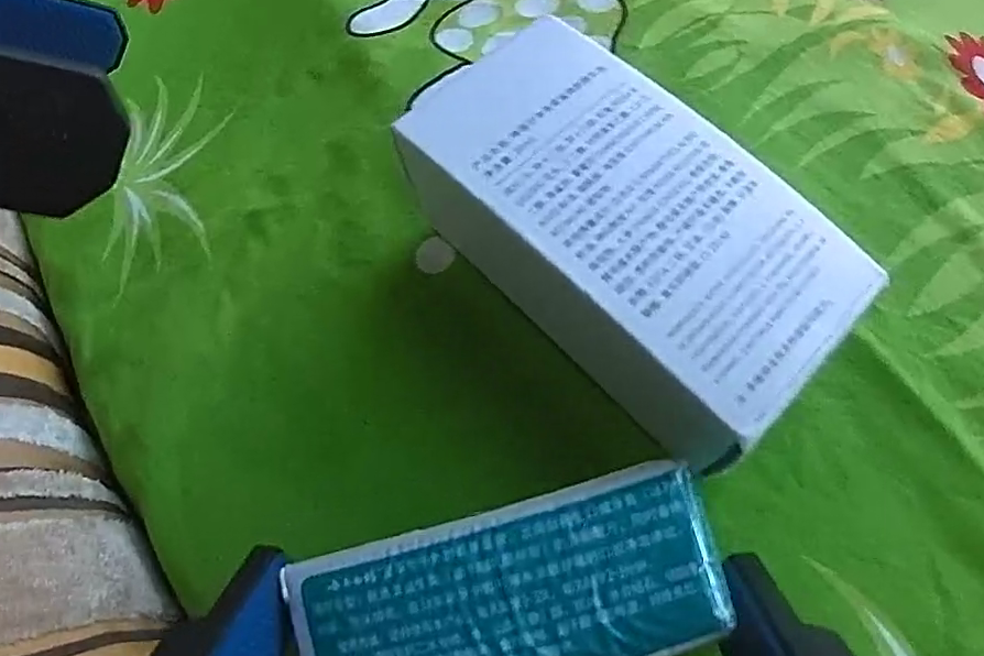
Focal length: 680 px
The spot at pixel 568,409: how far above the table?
0 mm.

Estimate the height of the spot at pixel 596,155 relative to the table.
37 mm.

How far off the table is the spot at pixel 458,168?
38 mm.

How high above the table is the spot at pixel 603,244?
37 mm.

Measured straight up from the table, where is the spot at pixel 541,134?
37 mm.

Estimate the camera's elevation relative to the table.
132 mm.

